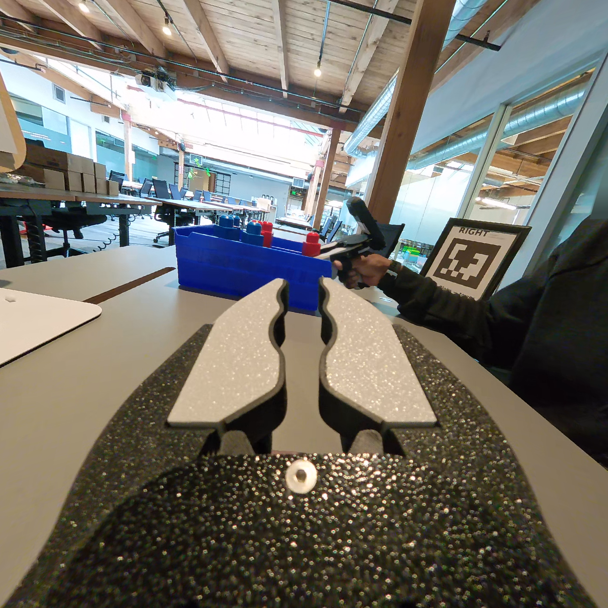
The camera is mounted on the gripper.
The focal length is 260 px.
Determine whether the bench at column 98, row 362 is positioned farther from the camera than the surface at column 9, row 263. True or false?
False

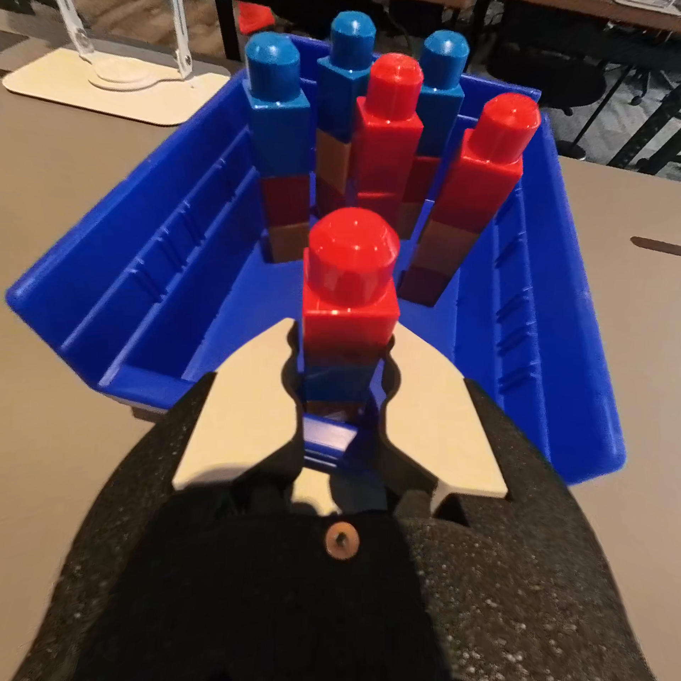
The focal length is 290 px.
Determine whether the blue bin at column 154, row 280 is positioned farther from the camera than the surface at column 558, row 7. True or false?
False

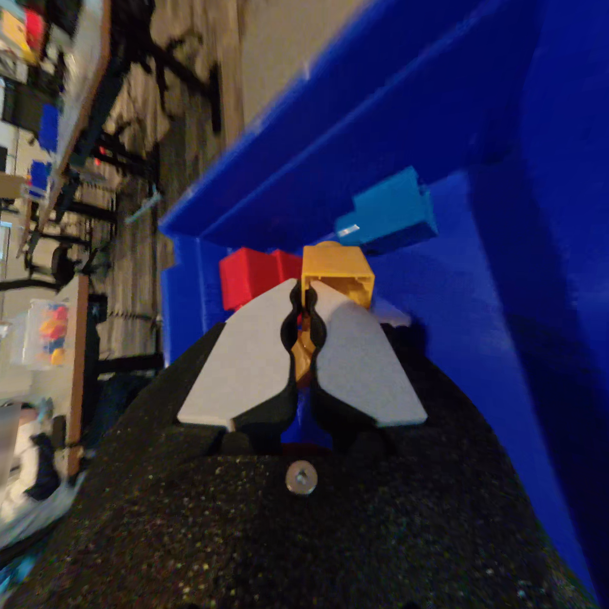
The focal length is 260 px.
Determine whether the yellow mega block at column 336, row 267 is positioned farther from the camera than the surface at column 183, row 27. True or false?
False

